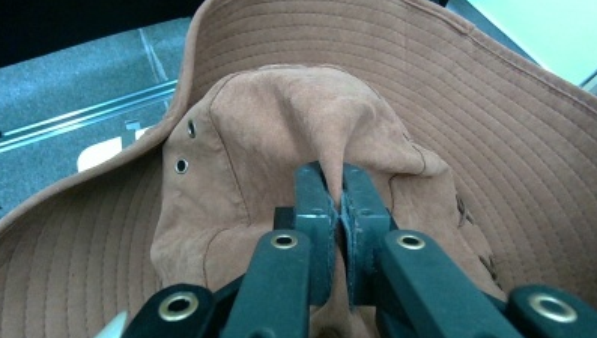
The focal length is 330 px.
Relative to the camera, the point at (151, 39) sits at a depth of 138 centimetres.
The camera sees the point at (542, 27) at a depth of 128 centimetres.
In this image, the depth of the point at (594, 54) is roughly 115 centimetres.
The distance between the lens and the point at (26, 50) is 112 centimetres.
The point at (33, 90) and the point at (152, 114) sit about 47 centimetres from each other.
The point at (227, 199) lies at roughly 16 centimetres from the camera.
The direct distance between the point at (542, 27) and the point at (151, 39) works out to 159 centimetres.
